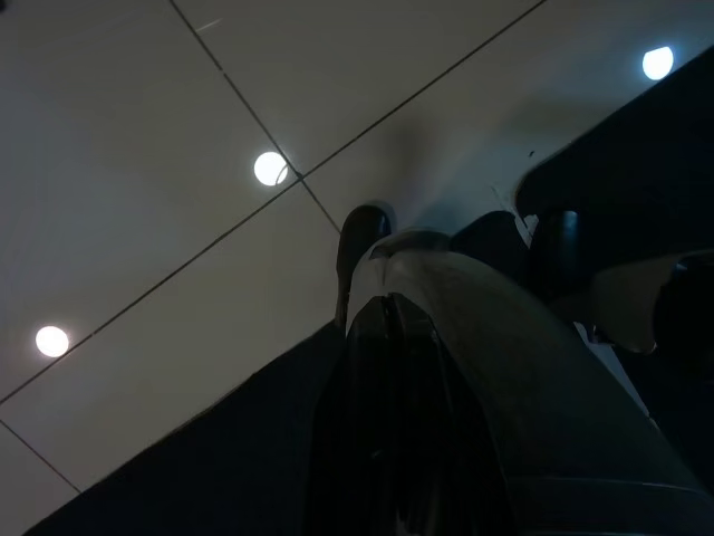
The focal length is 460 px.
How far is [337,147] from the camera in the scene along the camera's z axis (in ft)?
2.084

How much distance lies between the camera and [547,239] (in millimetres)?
665

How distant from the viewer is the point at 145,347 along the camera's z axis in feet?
2.094

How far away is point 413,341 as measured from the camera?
0.281 feet

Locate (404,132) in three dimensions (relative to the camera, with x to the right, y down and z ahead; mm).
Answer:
(60, -187, 648)

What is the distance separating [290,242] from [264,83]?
0.711 feet

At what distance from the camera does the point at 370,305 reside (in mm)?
102

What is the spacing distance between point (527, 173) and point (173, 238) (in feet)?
1.680

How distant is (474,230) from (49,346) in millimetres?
636

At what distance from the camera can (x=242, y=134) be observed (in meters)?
0.590

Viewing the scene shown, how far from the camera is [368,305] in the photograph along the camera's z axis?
10.3 cm

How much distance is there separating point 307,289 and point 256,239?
0.100 meters

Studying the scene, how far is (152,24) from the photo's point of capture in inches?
22.05

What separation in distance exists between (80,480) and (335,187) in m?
0.576

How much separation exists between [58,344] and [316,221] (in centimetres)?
40.7

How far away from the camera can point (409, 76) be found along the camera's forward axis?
63.1cm

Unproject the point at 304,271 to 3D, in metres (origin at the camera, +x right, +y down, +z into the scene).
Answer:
(-0.082, 0.012, 0.641)

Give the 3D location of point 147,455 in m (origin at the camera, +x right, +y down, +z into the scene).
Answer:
(-0.328, 0.293, 0.688)
